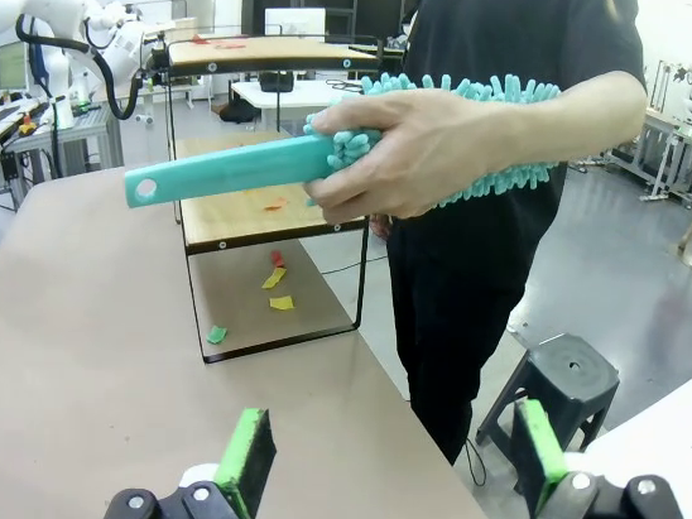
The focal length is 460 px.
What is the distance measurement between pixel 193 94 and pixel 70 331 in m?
4.89

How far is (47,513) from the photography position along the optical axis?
1.061ft

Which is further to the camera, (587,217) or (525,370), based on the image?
(587,217)

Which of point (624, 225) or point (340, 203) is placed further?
point (624, 225)

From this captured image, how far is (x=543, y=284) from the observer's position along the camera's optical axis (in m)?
2.27

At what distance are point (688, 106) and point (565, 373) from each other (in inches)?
145.40

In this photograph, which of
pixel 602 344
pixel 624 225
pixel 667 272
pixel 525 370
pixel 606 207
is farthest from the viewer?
pixel 606 207

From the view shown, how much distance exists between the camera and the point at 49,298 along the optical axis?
61.3 cm

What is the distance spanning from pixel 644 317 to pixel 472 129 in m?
2.35

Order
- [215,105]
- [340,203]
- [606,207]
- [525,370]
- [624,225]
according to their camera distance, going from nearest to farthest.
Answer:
1. [340,203]
2. [525,370]
3. [624,225]
4. [606,207]
5. [215,105]

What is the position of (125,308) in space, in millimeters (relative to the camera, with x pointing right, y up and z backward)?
(-320, -69, -606)

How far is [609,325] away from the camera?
197.3 cm

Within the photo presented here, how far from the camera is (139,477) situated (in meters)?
0.38

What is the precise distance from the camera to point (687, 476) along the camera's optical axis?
383 mm

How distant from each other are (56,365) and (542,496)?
59.0 centimetres

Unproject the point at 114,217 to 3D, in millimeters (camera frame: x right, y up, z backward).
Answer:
(-475, 88, -850)

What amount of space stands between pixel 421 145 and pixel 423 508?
0.32 m

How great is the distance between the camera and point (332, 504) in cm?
37.6

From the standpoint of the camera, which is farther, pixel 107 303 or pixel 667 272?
pixel 667 272

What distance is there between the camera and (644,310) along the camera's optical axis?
210.3 centimetres

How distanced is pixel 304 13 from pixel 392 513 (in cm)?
480.1

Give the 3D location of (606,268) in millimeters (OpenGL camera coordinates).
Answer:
(1579, -42, -2455)

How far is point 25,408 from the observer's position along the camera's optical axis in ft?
1.41
